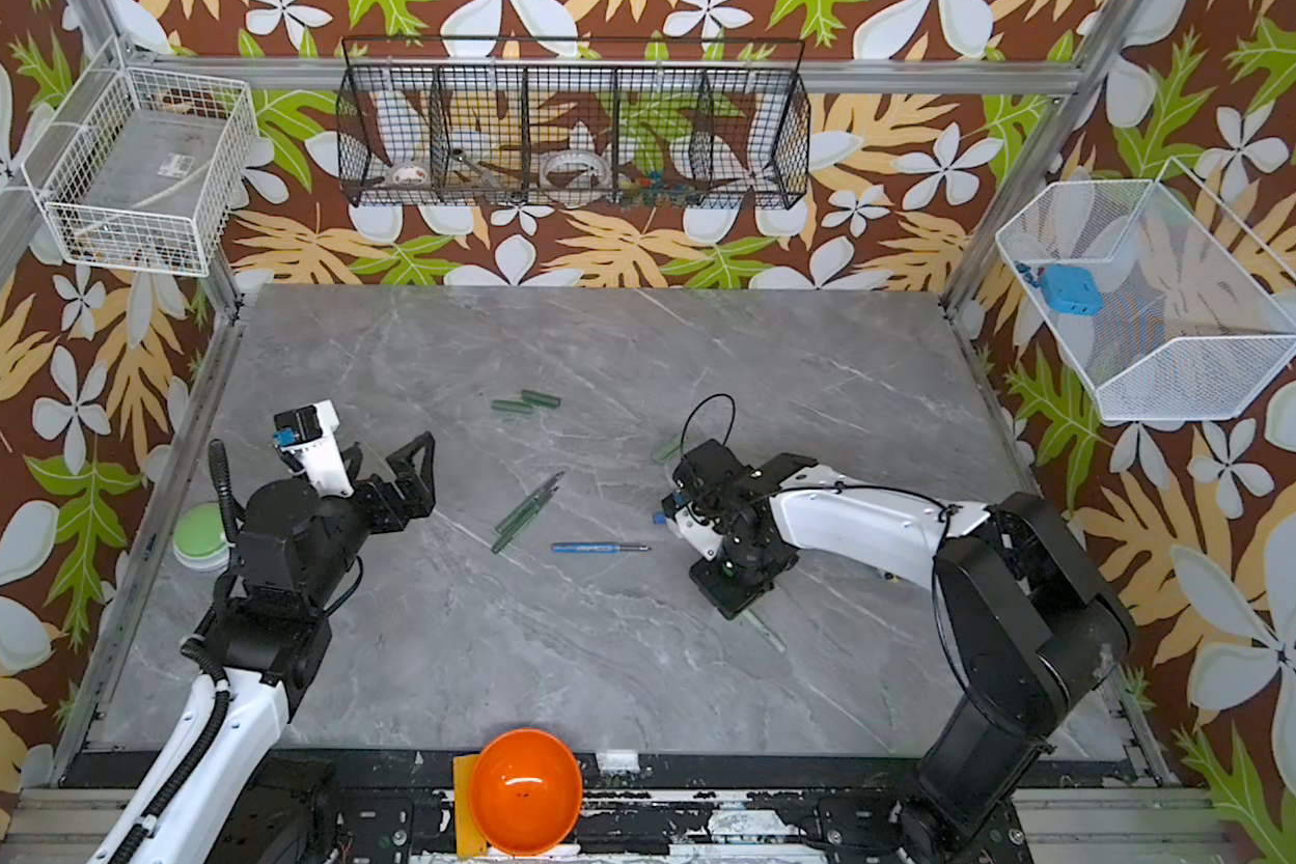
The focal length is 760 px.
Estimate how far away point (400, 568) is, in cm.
94.6
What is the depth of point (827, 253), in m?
1.200
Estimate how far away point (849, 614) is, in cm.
90.2
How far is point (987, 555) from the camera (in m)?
0.489
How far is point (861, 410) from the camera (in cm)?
109.2
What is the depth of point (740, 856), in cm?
75.1
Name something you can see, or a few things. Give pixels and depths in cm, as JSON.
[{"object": "white wire basket", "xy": [143, 169], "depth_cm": 87.1}, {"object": "black wire basket", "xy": [441, 128], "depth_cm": 98.7}, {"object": "orange bowl", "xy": [527, 791], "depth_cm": 78.1}]
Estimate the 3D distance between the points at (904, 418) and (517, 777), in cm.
71.5
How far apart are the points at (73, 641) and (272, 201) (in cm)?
63.4
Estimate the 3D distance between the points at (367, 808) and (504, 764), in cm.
15.3
